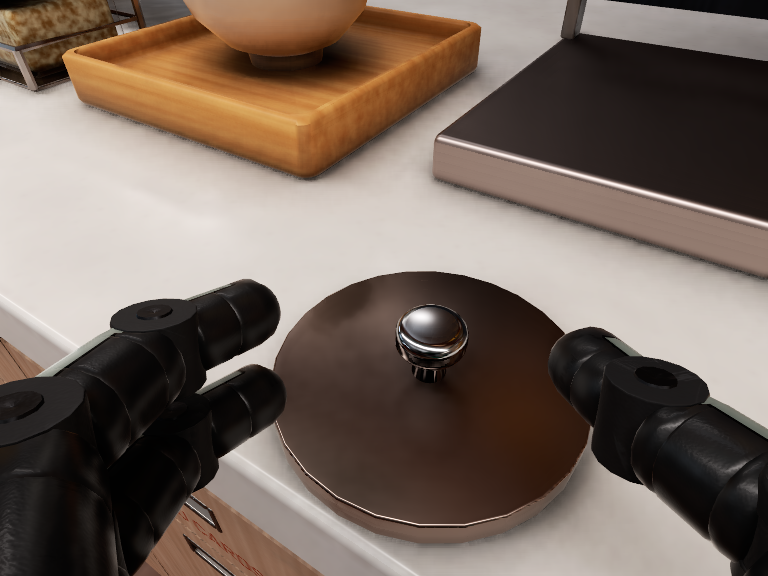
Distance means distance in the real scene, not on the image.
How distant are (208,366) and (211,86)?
34.7 cm

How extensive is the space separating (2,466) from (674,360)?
0.744 feet

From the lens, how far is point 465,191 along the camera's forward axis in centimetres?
31.9

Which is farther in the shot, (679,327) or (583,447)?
(679,327)

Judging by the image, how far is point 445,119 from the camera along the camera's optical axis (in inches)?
15.75

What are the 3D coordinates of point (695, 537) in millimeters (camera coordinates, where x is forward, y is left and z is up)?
(161, -97, -78)

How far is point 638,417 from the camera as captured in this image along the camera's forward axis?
0.095m

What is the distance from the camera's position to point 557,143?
30.1cm

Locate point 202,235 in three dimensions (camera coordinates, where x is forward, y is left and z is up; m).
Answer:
(0.286, 0.100, 0.029)

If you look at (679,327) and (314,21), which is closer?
(679,327)

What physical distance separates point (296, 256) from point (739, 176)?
0.769 feet

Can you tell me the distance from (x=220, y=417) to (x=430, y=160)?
27.0cm

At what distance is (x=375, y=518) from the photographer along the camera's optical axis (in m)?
0.155

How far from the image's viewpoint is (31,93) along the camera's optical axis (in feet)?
1.470

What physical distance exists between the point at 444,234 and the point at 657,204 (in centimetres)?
10.7

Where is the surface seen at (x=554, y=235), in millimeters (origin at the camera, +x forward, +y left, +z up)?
(283, -93, 29)

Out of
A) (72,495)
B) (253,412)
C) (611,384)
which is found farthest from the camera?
(253,412)

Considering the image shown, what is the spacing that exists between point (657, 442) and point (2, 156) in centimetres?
42.8

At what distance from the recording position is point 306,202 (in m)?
0.311

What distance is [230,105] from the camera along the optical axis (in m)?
0.328

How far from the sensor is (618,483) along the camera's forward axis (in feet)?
0.574

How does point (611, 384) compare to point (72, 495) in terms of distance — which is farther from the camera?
point (611, 384)

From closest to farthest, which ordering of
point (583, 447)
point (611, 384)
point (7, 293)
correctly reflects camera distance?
point (611, 384) < point (583, 447) < point (7, 293)
